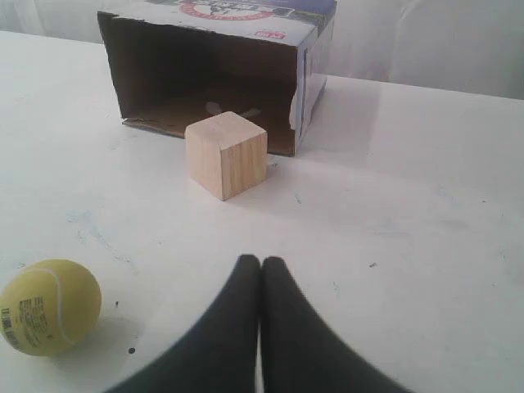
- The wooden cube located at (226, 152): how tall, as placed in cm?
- approximately 6.1 centimeters
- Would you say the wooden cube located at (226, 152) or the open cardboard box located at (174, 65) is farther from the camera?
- the open cardboard box
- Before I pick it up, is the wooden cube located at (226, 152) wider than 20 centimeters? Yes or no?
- no
